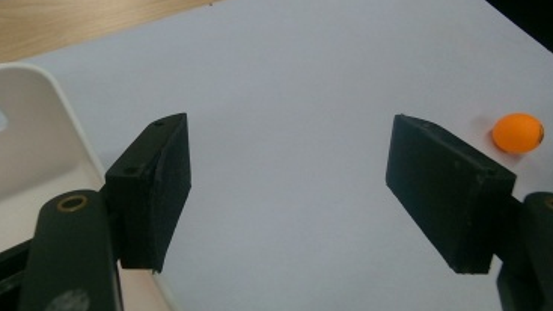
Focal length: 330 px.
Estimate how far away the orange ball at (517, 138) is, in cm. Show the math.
Actual size ≈ 3.8 cm
Edge pixels: (517, 113), (517, 153)
Apparent size = 153 − 113 = 40 px
Depth = focal length × actual size / apparent size = 330 × 3.8 / 40 = 31.4 cm
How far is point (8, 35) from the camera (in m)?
0.302
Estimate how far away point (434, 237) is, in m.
0.083
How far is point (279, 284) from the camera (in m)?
0.226
